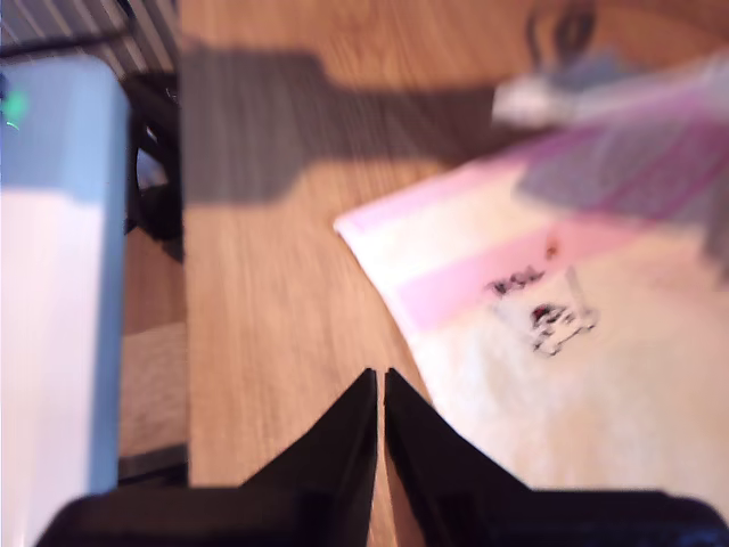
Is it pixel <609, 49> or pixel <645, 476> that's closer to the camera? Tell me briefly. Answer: Pixel <645, 476>.
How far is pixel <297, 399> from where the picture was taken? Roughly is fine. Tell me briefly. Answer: About 18 cm.
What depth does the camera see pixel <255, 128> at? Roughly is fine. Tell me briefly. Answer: Somewhere near 26 cm.
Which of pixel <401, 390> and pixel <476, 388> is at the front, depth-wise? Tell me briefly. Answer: pixel <401, 390>
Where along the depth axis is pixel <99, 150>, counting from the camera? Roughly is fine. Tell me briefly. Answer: About 26 cm from the camera.
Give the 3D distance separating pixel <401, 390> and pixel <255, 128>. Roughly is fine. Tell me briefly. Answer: It's about 18 cm.
